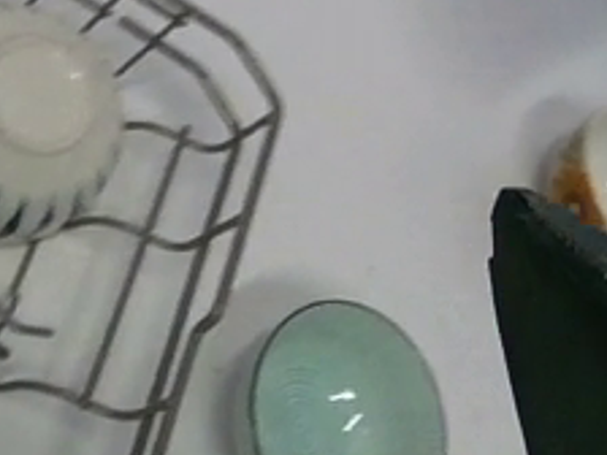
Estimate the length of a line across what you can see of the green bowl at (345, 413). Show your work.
Real size: about 9.8 cm
Edge pixels: (247, 425), (443, 425)
Size in the image = 443 - 247 = 196 px
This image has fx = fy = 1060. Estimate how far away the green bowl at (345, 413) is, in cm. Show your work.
Depth = focal length * real size / size in the image = 1060 * 9.8 / 196 = 53.0 cm
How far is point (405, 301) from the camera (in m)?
0.614
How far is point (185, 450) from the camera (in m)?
0.508
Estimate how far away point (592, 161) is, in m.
0.715
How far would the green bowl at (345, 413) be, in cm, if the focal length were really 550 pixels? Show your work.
Depth = focal length * real size / size in the image = 550 * 9.8 / 196 = 27.5 cm
